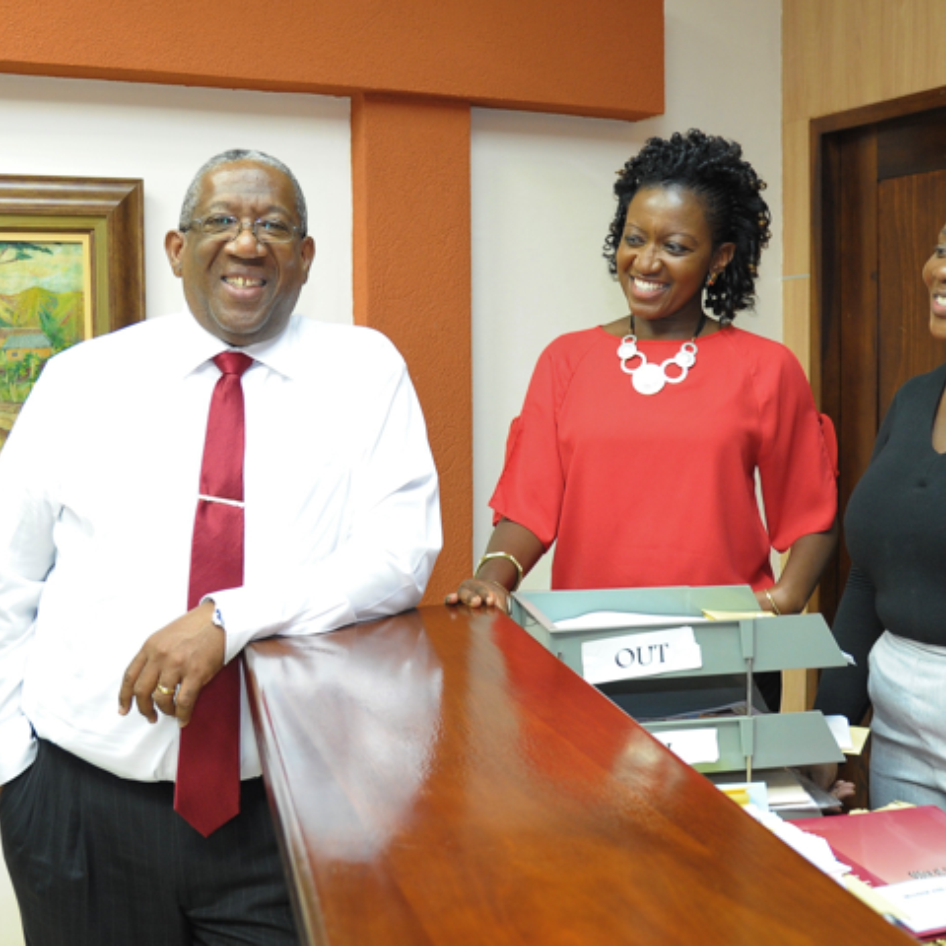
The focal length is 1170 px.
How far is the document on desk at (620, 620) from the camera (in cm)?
144.8
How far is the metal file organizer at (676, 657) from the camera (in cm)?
139.4
